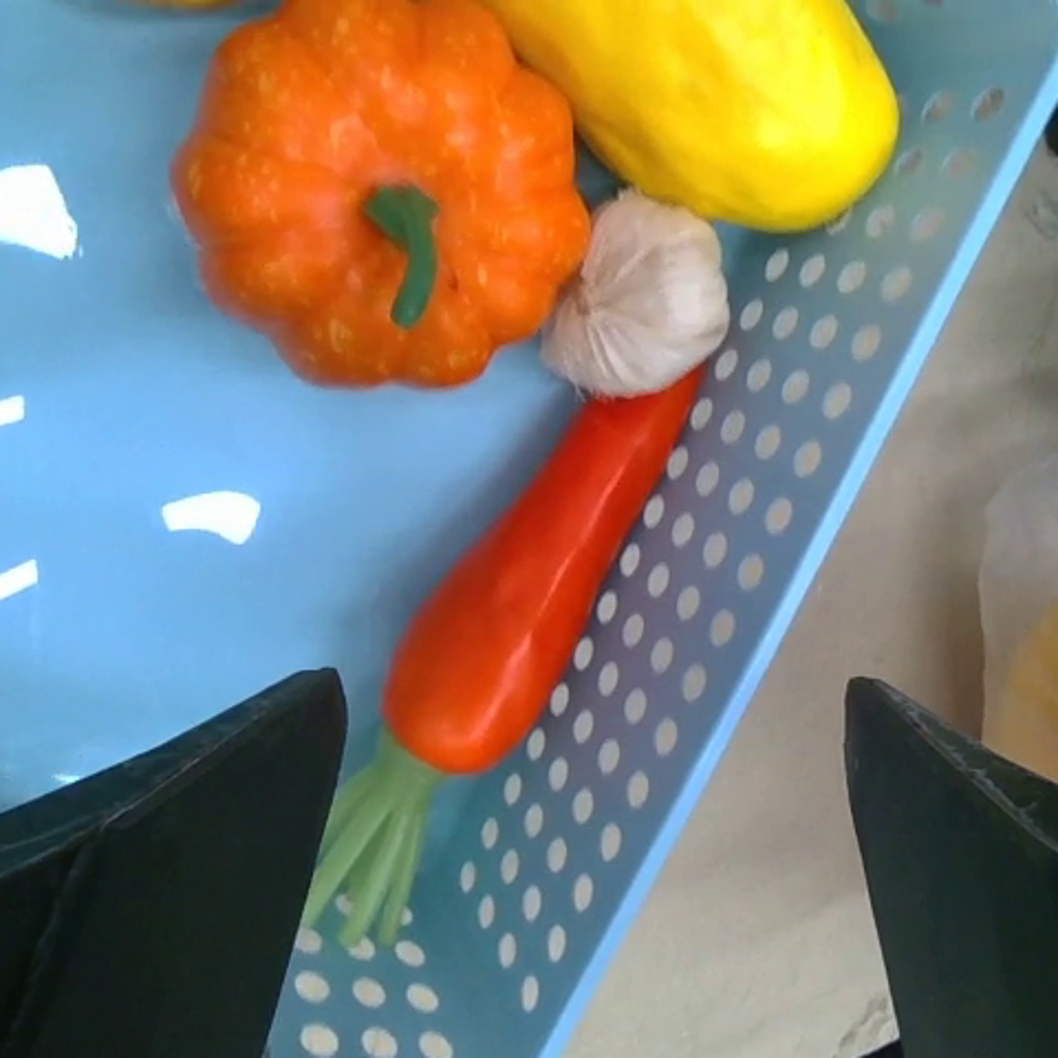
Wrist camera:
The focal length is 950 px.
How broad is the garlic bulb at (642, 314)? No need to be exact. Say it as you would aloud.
four centimetres
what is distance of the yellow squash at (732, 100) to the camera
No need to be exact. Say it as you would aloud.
twenty centimetres
